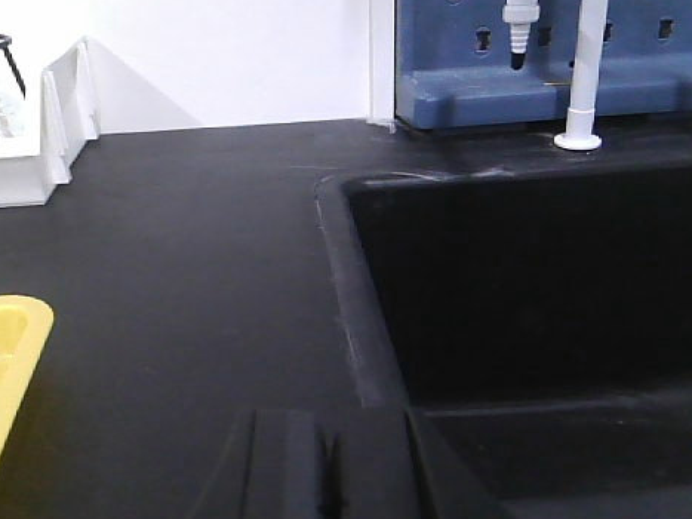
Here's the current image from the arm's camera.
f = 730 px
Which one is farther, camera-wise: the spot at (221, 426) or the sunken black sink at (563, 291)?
The sunken black sink at (563, 291).
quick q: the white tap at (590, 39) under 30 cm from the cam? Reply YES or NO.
NO.
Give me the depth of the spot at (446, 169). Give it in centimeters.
About 66.6 cm.
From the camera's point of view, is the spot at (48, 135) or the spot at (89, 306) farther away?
The spot at (48, 135).
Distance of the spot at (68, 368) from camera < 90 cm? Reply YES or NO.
YES.
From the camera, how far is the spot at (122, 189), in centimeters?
About 64.6 cm.
